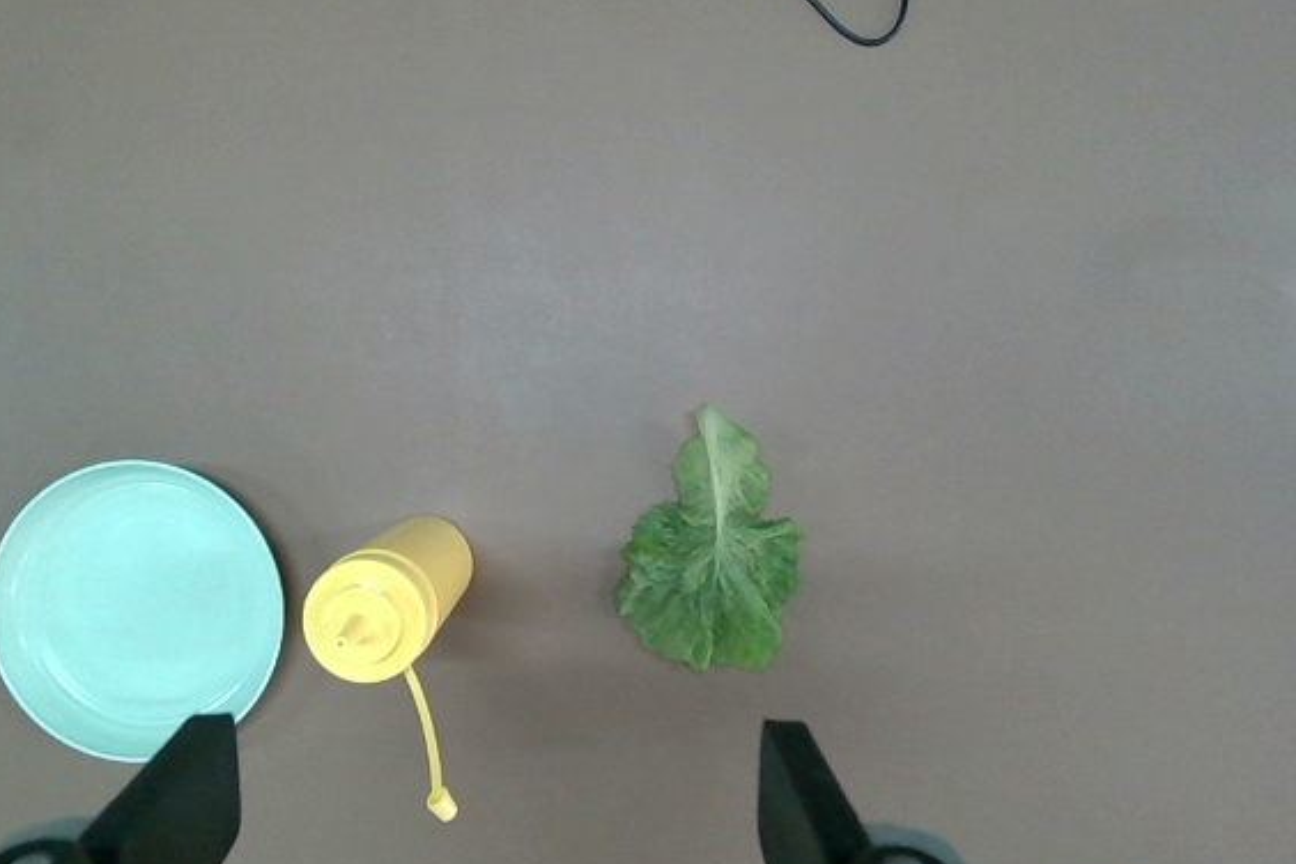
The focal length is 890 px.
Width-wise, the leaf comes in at 0.109 meters.
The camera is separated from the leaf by 0.577 meters.
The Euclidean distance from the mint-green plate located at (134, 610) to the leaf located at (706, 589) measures 0.383 meters.
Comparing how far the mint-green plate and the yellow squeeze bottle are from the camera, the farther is the mint-green plate.
